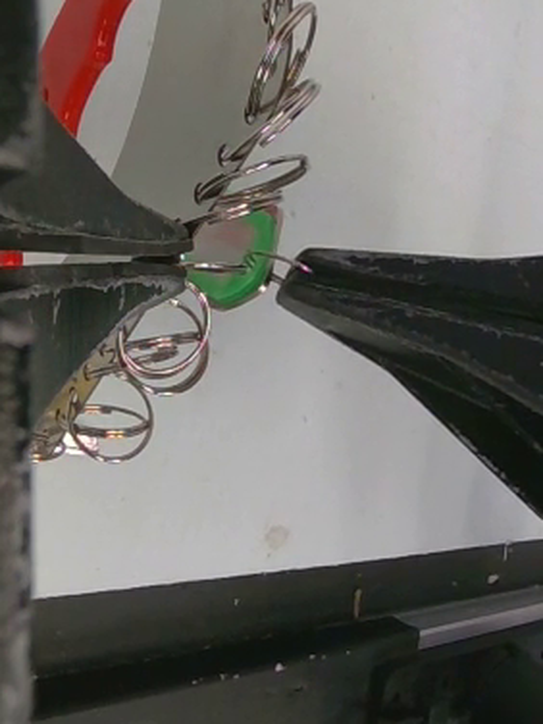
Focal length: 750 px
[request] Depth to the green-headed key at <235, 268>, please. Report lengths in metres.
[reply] 0.156 meters
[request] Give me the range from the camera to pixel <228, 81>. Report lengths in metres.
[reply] 0.148 meters
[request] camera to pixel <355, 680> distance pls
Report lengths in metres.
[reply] 0.389 meters
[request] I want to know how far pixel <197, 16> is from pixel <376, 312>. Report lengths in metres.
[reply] 0.075 meters
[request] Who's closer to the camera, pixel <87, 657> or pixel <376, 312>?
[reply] pixel <376, 312>
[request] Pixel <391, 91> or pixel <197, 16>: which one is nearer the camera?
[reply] pixel <197, 16>
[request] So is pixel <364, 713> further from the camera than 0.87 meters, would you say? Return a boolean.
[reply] false
